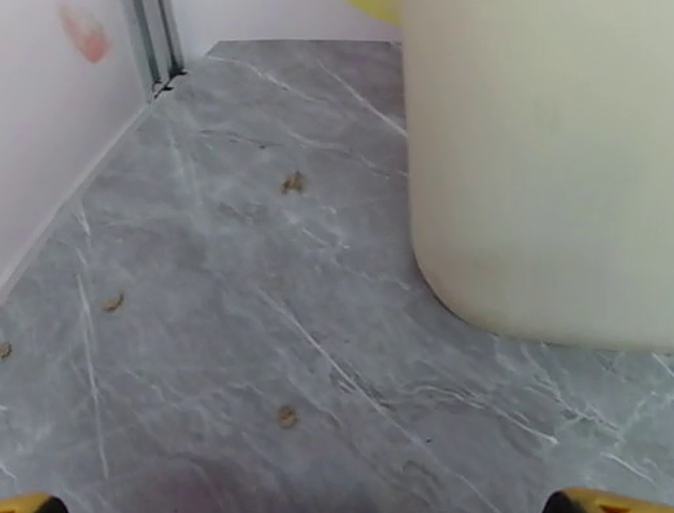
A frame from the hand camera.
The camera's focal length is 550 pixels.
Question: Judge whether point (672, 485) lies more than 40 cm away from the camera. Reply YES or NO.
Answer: NO.

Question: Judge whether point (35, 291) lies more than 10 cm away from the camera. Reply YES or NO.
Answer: YES.

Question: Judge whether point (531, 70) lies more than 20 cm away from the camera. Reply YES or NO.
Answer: NO.

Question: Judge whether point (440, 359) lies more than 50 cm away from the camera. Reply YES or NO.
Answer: NO.

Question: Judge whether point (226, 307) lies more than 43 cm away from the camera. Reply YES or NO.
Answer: NO.

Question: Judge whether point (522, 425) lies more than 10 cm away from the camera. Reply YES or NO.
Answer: YES.

